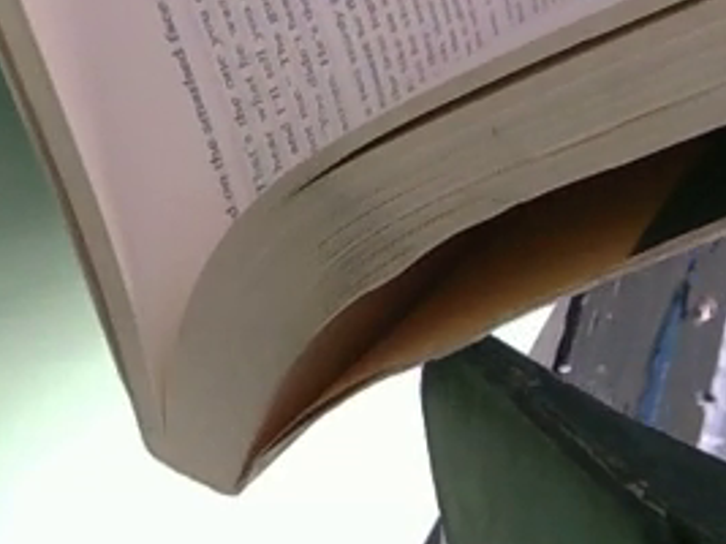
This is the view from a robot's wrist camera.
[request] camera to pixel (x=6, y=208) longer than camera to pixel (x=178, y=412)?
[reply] yes
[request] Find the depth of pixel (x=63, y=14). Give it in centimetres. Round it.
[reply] 15
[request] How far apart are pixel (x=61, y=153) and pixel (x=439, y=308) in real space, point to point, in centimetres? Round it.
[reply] 6
